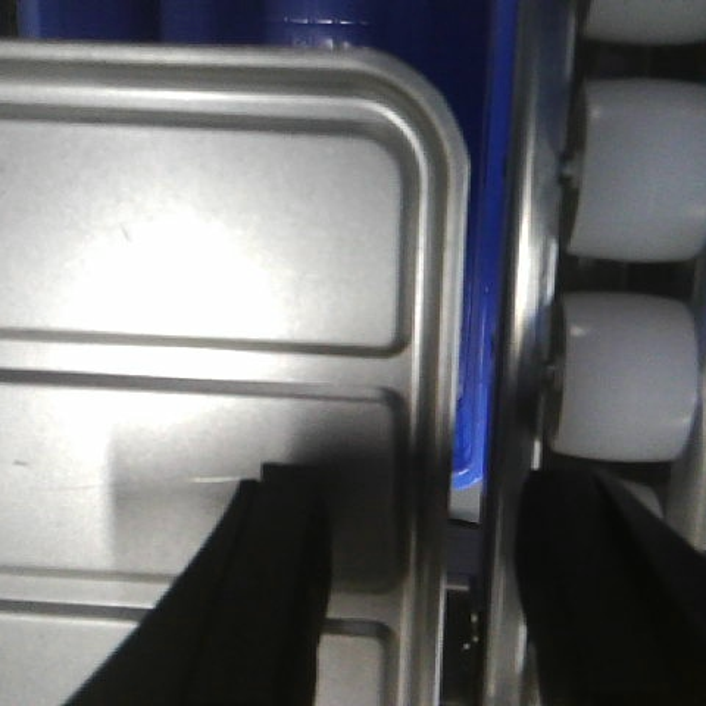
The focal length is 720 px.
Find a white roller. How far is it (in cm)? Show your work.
Location: (649, 168)
Endpoints: (640, 260), (655, 80)
Apparent span = sqrt((655 - 640)^2 + (260 - 80)^2) = 181 px
Physical span: about 3.1 cm
Distance = focal length * physical span / apparent span = 720 * 3.1 / 181 = 12.3 cm
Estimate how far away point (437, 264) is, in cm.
11.2
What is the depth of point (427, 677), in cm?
13.3
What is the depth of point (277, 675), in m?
0.07
